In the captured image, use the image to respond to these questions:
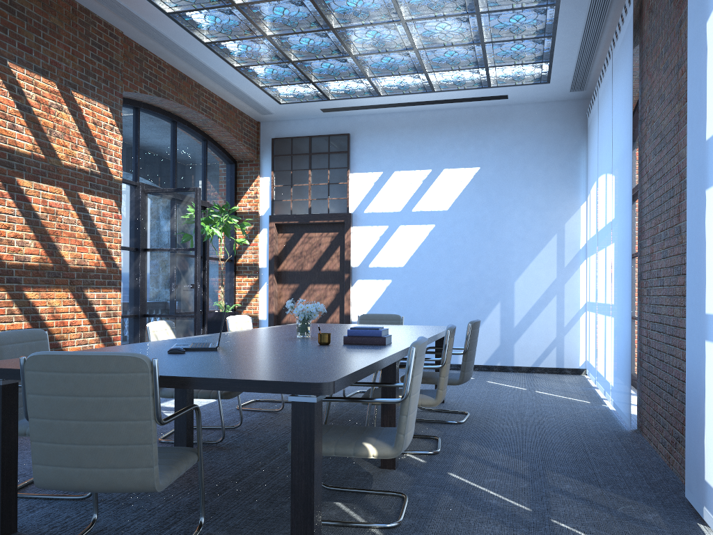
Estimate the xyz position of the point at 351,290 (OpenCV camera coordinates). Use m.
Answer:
(-0.07, -0.03, 9.85)

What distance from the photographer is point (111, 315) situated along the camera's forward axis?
21.6 ft

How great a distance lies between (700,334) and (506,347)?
6.10 meters

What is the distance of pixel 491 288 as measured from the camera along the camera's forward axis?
929 cm

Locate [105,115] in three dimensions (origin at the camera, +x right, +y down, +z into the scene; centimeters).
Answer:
(-263, -185, 647)

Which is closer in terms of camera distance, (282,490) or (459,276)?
(282,490)

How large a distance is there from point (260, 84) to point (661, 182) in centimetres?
571

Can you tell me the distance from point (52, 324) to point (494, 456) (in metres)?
4.15

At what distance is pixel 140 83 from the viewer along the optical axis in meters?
7.11

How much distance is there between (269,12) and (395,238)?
166 inches

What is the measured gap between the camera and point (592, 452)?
4.54 meters

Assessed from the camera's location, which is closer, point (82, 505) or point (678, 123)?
point (82, 505)

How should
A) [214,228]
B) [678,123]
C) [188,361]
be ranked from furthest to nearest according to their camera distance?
[214,228]
[678,123]
[188,361]

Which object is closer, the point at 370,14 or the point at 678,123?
the point at 678,123

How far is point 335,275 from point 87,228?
4470mm

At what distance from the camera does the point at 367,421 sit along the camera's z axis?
4476 mm

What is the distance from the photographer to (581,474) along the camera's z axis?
3974mm

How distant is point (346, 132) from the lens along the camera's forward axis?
989 cm

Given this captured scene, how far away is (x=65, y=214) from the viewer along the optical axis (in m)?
5.92

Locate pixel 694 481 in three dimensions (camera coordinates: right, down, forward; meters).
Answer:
(1.79, 1.00, 3.27)

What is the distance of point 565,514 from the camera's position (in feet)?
10.7

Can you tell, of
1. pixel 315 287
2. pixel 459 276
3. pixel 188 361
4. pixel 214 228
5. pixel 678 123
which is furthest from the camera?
pixel 315 287

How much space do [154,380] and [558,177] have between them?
7.89 meters
